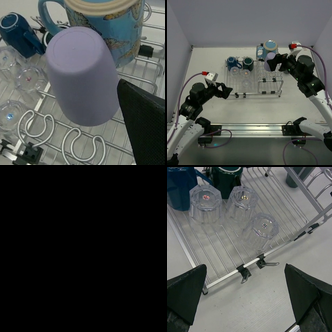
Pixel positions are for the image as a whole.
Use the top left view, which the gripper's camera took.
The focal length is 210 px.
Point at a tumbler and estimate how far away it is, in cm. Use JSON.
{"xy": [81, 74], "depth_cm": 16.8}
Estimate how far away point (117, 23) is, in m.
0.199
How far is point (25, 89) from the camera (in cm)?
41.5
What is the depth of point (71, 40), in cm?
18.4
